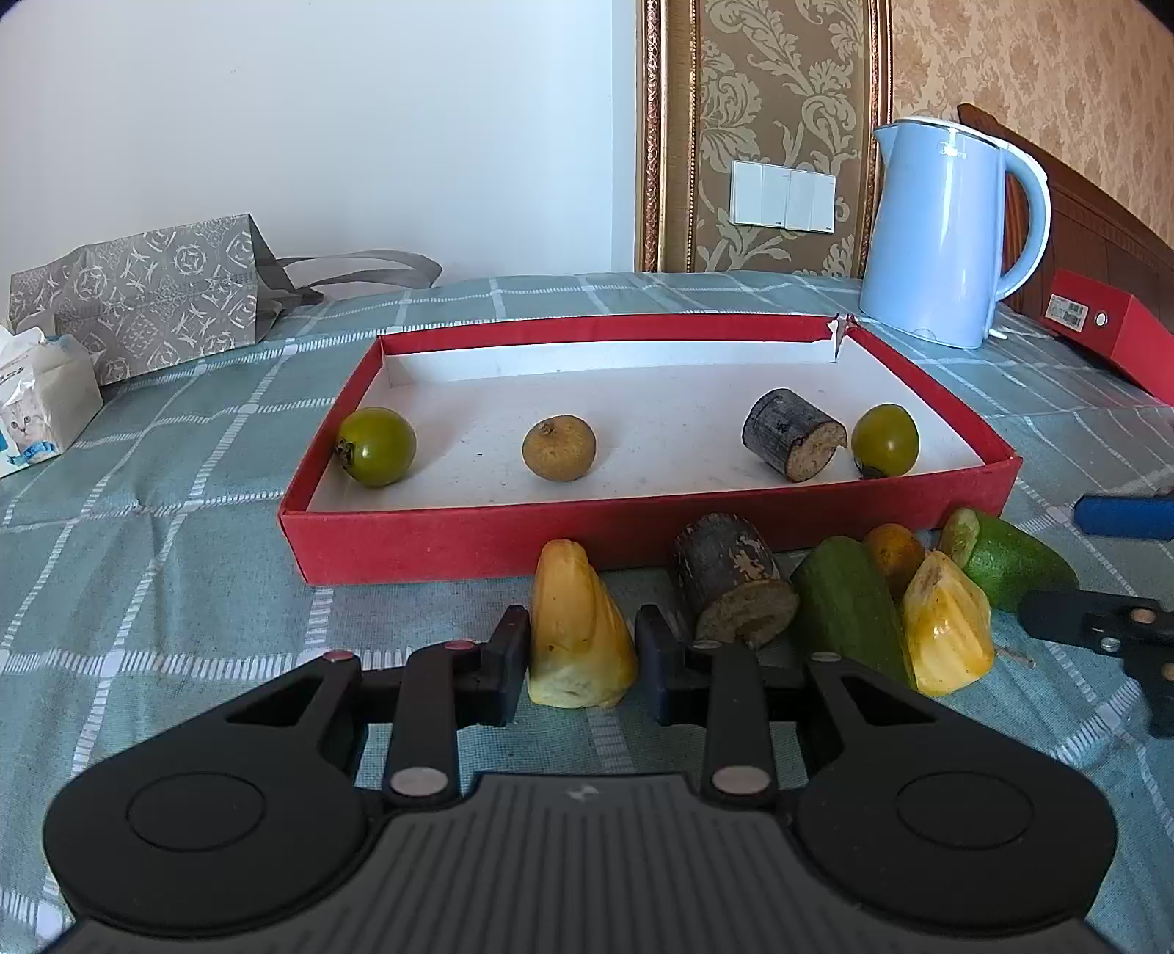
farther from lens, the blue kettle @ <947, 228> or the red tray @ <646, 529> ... the blue kettle
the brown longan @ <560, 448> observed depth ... 22.1 centimetres
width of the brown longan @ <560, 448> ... 3.0 centimetres
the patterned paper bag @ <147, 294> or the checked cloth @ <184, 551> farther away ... the patterned paper bag
